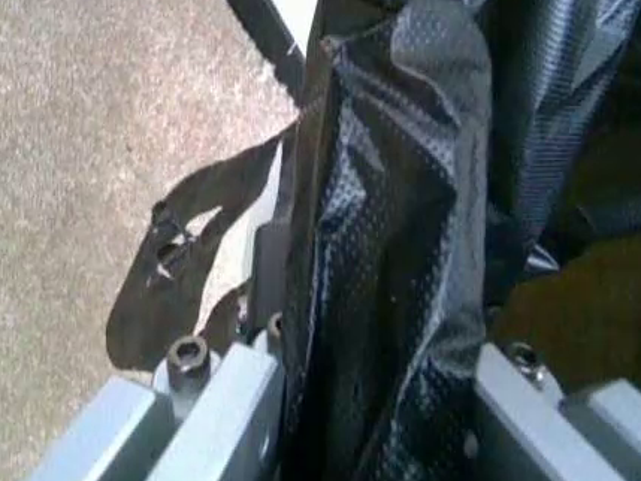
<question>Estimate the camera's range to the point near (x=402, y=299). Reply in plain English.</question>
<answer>The camera sees the point near (x=402, y=299) at a depth of 7.8 centimeters.</answer>
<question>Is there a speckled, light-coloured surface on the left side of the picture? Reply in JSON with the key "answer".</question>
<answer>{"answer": "yes"}</answer>
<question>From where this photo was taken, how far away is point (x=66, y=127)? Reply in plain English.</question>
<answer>From the lens, point (x=66, y=127) is about 40.6 centimeters away.</answer>
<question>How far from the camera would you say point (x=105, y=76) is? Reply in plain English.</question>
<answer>The image puts point (x=105, y=76) at a depth of 43.7 centimeters.</answer>
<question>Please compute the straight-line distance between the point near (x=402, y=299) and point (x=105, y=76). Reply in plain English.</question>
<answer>Between the point near (x=402, y=299) and point (x=105, y=76), the distance is 43.8 centimeters.</answer>
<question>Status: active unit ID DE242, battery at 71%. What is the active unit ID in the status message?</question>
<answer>The active unit ID is DE242.</answer>
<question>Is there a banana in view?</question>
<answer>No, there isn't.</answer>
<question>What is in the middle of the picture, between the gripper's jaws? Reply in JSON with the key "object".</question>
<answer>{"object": "shiny black textured plastic or vinyl material"}</answer>
